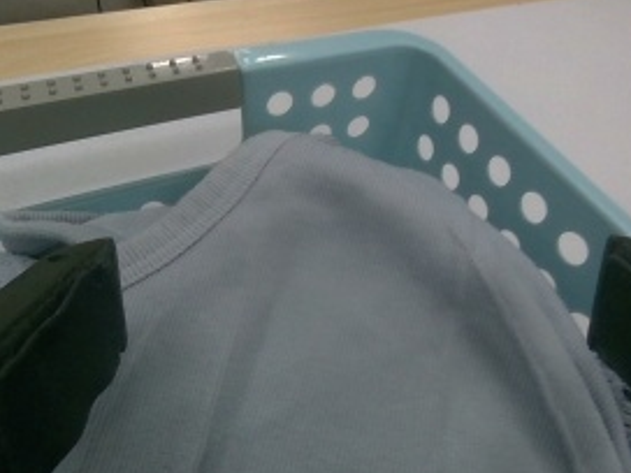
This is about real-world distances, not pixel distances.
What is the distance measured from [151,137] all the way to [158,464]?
175mm

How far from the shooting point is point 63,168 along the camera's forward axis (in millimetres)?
220

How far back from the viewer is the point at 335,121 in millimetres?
169

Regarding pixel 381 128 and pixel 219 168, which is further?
pixel 381 128

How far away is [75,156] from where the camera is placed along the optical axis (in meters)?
0.225

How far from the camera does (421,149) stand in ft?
0.569

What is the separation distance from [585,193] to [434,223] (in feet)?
0.124

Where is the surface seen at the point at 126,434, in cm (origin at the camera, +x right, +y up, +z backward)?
(-3.7, -3.9, -9.7)

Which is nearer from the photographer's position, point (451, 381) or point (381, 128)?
point (451, 381)

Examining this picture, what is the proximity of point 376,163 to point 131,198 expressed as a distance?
3.04 inches

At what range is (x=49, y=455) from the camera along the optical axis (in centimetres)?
6.6

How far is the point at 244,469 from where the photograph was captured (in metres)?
0.101

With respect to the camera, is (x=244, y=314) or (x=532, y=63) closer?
(x=244, y=314)

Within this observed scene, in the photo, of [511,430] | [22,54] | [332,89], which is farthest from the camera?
[22,54]

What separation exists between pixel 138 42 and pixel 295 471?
0.308 meters

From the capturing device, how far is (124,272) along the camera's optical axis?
11.5 centimetres

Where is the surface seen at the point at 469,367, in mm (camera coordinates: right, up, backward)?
(35, -30, -115)

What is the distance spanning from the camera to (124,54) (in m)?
0.319

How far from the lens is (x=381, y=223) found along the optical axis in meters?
0.123

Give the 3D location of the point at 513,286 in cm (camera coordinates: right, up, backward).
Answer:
(4.6, -1.2, -11.8)

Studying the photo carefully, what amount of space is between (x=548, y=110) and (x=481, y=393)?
231mm

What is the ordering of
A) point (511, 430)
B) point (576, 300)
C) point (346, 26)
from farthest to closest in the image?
point (346, 26), point (576, 300), point (511, 430)
